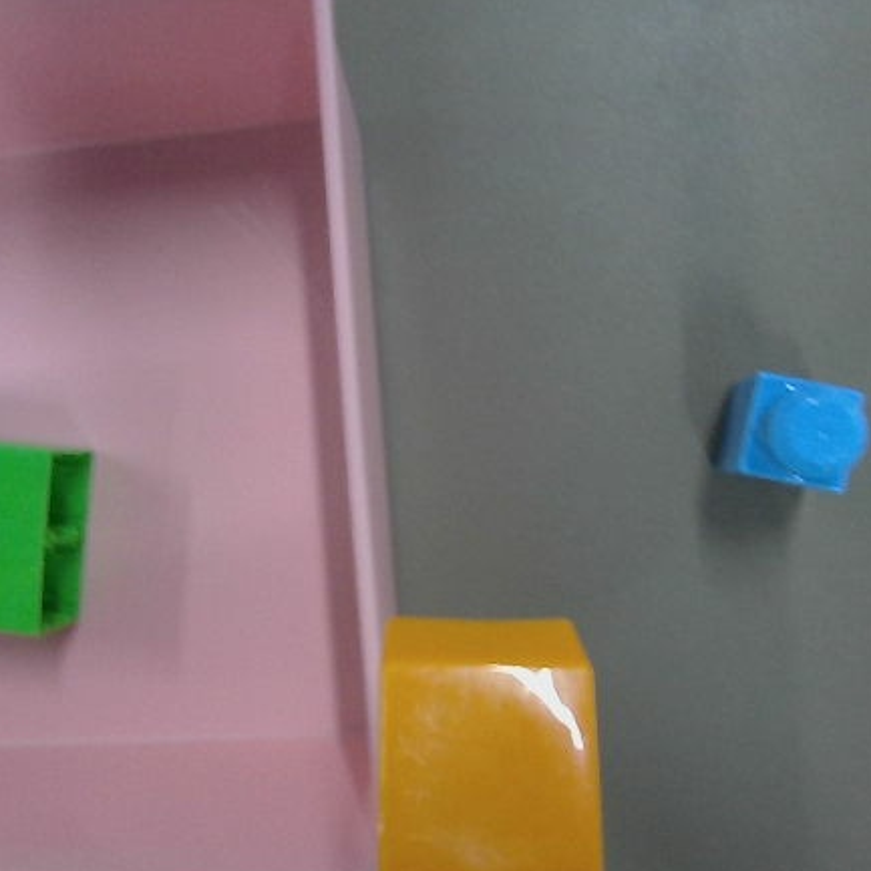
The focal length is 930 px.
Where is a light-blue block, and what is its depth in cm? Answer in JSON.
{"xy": [795, 431], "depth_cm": 26.6}
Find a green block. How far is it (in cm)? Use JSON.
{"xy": [1, 568], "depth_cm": 31.8}
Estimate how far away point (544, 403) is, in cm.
33.0
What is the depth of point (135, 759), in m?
0.333
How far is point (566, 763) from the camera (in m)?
0.136
